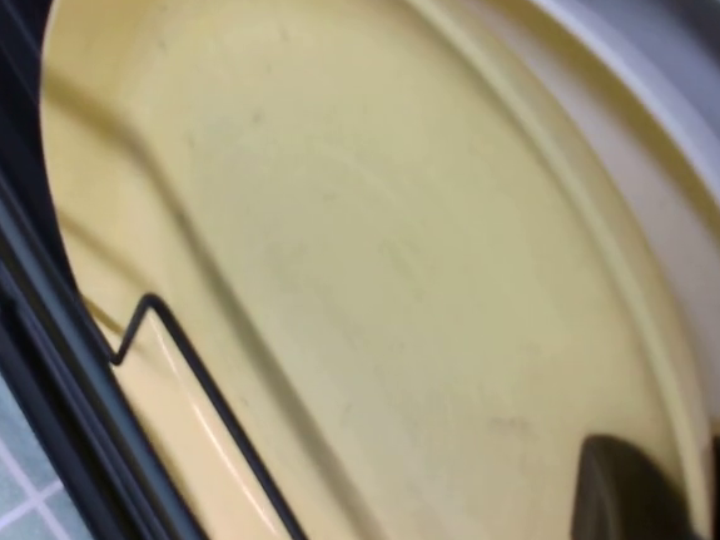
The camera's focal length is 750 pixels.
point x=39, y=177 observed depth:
26.9 cm.
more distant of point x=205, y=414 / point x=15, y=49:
Point x=15, y=49.
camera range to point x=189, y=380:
23.3 cm.
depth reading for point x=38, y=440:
25.1 cm.
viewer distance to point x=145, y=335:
23.6 cm.
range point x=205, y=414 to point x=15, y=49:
15.8 cm.
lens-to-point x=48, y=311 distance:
25.3 cm.
